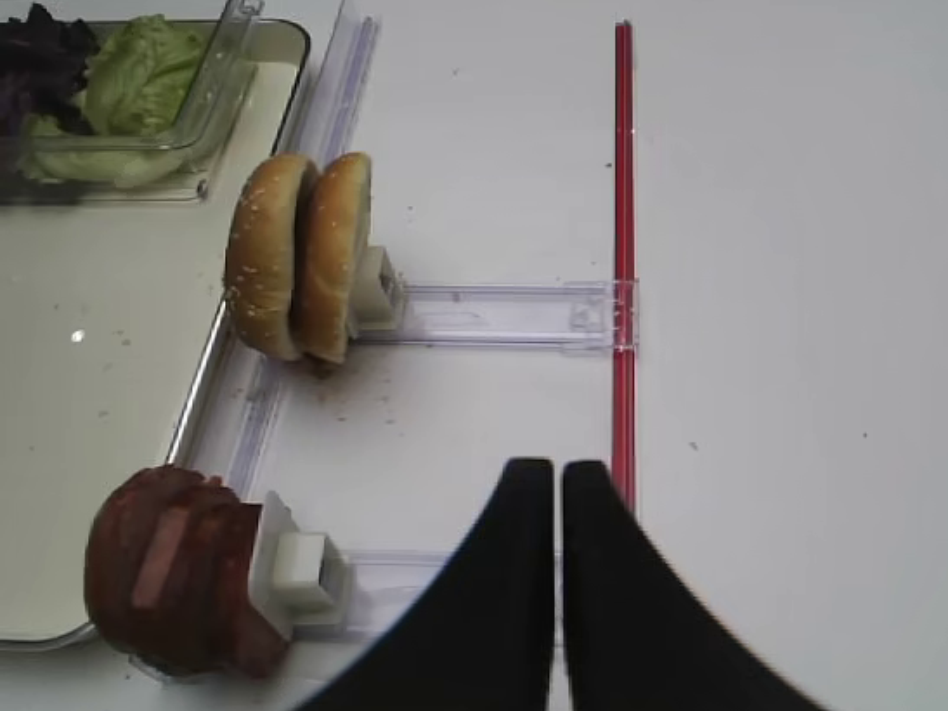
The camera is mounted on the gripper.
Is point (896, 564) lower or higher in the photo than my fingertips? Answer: lower
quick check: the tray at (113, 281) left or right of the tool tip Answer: left
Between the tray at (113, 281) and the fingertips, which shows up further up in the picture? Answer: the tray at (113, 281)
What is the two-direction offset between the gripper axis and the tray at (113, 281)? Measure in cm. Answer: left 21.4 centimetres, down 8.0 centimetres
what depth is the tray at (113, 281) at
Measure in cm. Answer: ~41.3 centimetres
